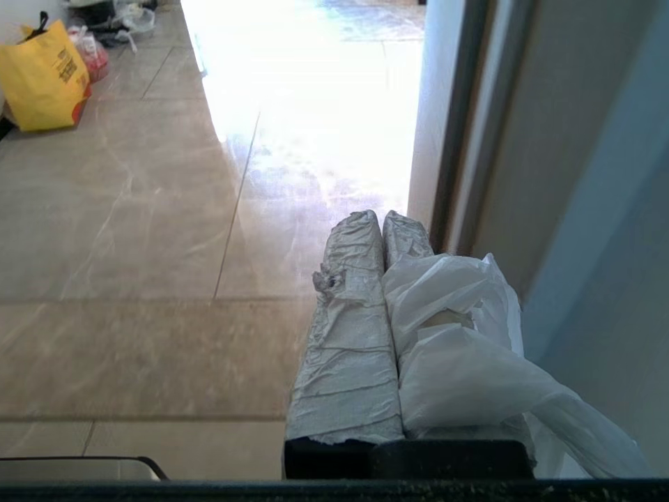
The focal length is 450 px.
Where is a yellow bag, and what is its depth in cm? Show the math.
Position in the image: (37, 65)
Edge pixels: (5, 96), (84, 65)
Apparent size = sqrt((84 - 5)^2 + (96 - 65)^2) = 85 px
Physical size: about 25.4 cm
Depth = focal length * physical size / apparent size = 450 * 25.4 / 85 = 134.5 cm
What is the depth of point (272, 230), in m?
1.066
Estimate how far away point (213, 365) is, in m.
0.829
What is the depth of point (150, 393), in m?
0.796
